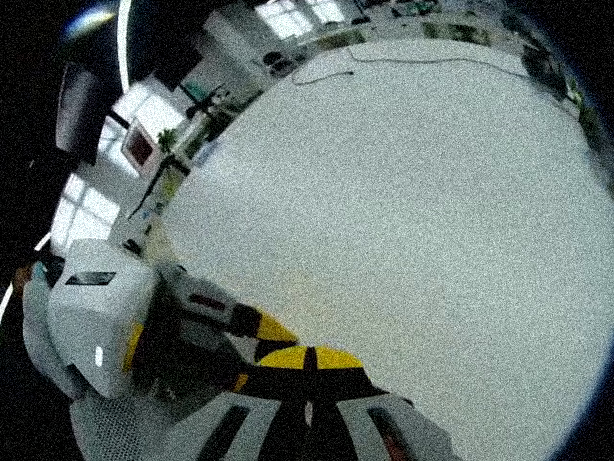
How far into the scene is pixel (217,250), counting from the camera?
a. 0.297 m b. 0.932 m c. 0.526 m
a
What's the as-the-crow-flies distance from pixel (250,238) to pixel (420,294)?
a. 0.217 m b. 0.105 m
a
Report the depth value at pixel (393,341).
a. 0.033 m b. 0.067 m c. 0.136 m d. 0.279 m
c
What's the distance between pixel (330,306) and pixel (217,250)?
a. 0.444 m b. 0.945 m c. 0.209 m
c
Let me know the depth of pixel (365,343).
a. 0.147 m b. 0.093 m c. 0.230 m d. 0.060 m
a
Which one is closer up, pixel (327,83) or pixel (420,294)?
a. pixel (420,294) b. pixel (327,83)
a
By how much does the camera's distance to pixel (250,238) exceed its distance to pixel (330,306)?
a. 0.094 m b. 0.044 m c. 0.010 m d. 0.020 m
a
